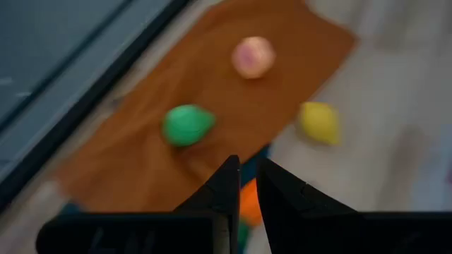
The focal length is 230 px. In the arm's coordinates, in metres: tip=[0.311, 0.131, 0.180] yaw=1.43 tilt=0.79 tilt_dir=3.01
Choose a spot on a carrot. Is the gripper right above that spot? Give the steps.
Carrot: at (248, 201)
Where the gripper would land: (238, 210)
Error right in the picture ≈ 0.010 m
Error up in the picture ≈ 0.006 m
Picture right, in the arm's axes = (cos(yaw), sin(yaw)) = (cos(1.43), sin(1.43)) = (0.140, 0.990)
Picture up, in the arm's axes = (-sin(yaw), cos(yaw)) = (-0.990, 0.140)
Move = error right × picture right + error up × picture up = 0.010 × (0.140, 0.990) + 0.006 × (-0.990, 0.140) = (-0.005, 0.011) m
Target = tip + move = (0.311, 0.131) + (-0.005, 0.011) = (0.306, 0.142) m
Length of the move = √((-0.005)² + 0.011²) = 0.012 m
Lined up (within 0.02 m)? 0.012 < 0.02, so yes
